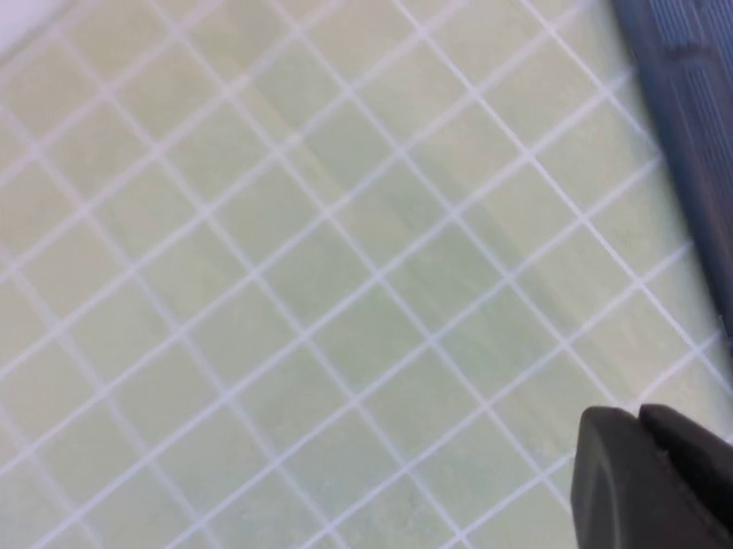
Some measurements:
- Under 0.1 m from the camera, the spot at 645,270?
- No
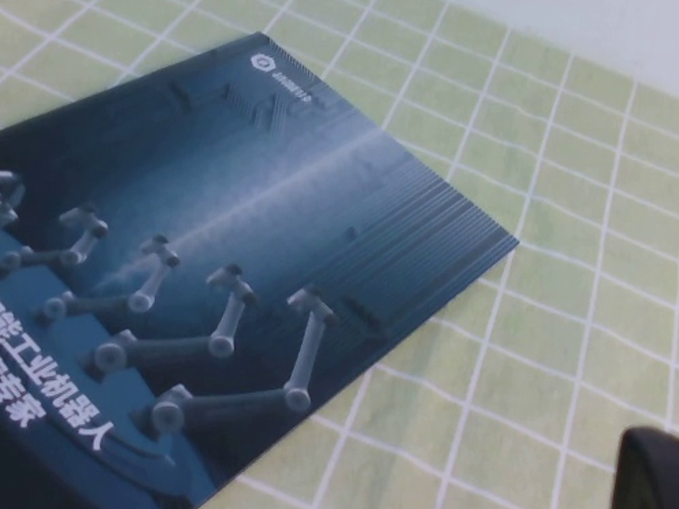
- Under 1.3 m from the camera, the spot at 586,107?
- Yes
